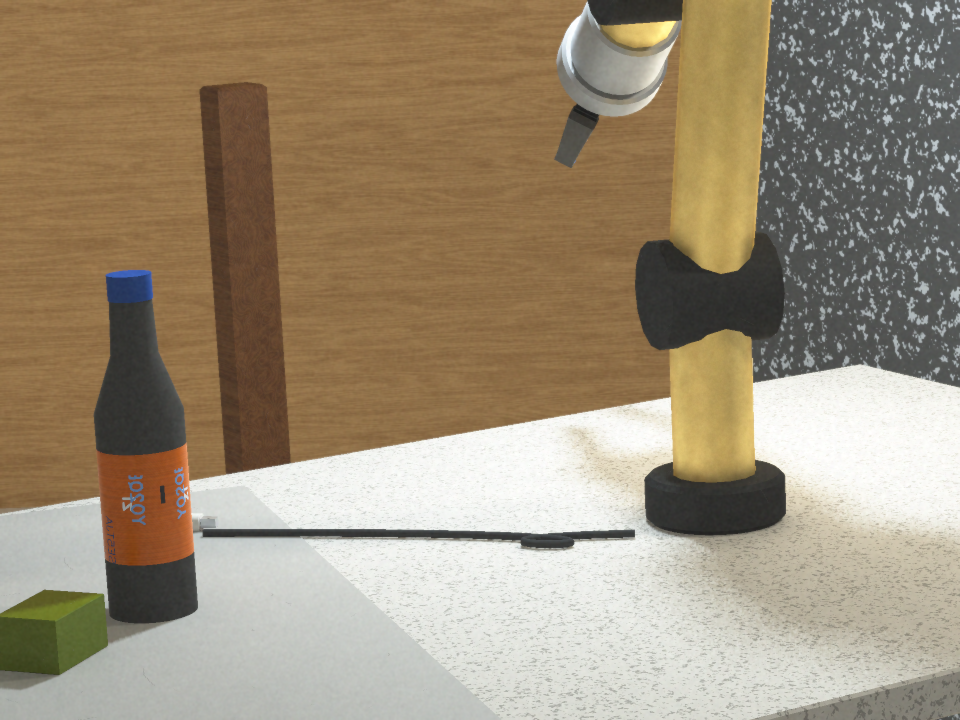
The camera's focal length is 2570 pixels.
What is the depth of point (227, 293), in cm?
306.4
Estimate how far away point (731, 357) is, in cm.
185.7
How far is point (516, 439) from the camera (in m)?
2.19
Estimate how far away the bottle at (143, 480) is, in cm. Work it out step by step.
Real span ≈ 23.5 cm
Edge pixels: (128, 270), (154, 622)
Apparent span = √((154 − 128)² + (622 − 270)²) = 353 px
Depth = focal length × real span ÷ apparent span = 2570 × 23.5 ÷ 353 = 171.1 cm
